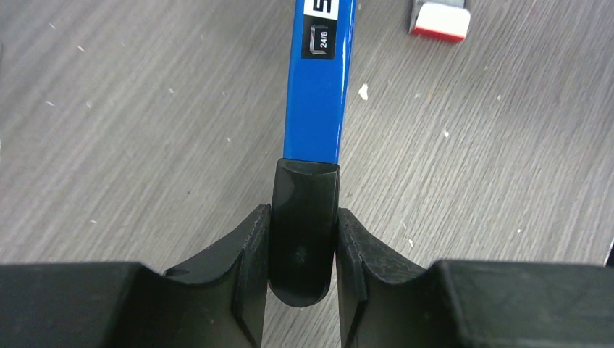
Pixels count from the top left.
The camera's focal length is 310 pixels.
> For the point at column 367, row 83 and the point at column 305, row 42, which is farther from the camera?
the point at column 367, row 83
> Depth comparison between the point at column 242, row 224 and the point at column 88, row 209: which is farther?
the point at column 88, row 209
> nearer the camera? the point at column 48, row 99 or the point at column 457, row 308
the point at column 457, row 308
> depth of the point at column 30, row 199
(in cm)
19.2cm
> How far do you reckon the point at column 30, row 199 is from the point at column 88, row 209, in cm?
3.7cm
